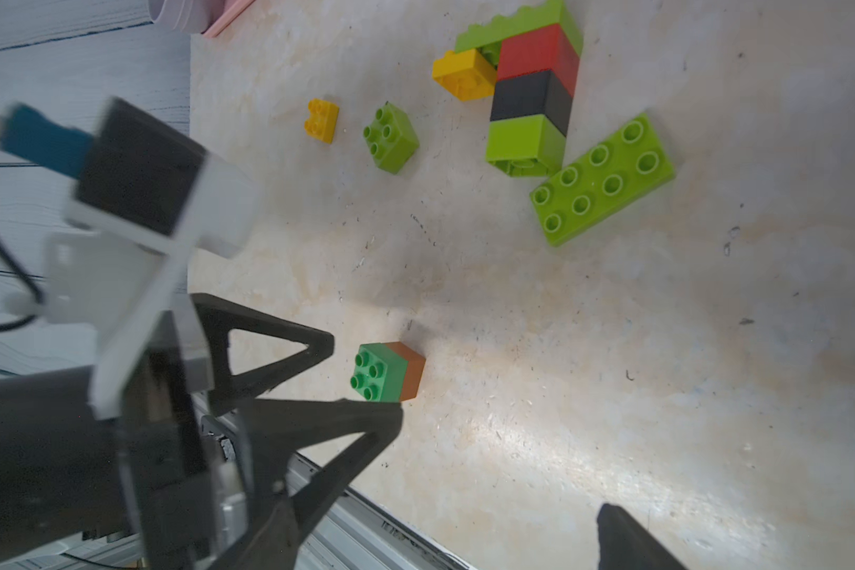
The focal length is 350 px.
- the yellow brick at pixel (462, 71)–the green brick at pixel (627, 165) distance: 10.7cm.
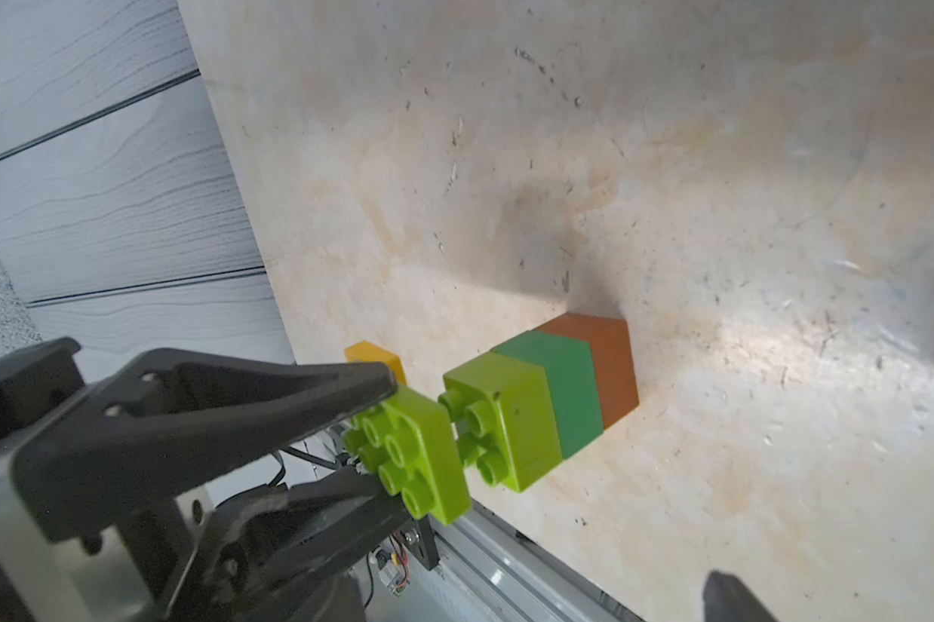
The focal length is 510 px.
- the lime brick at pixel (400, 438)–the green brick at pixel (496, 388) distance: 2.9cm.
